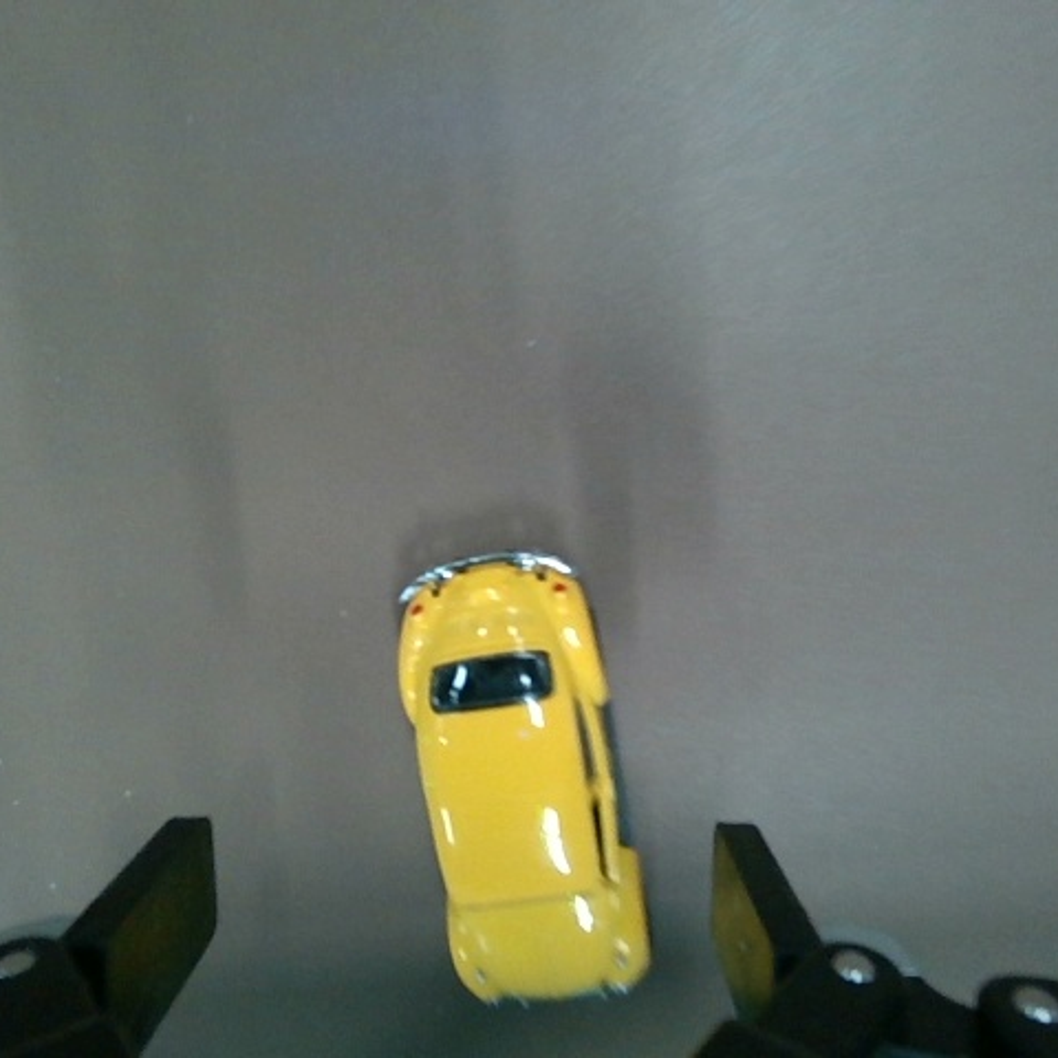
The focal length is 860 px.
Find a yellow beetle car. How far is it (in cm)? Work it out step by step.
Location: (505, 693)
Opposite edges: (427, 796), (615, 761)
Size in the image = √((615 - 427)² + (796 - 761)²) = 191 px
Physical size ≈ 4.1 cm
Distance = focal length × physical size / size in the image = 860 × 4.1 / 191 = 18.5 cm
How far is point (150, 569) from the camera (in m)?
0.216
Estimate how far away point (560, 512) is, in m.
0.208
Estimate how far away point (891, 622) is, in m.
0.207
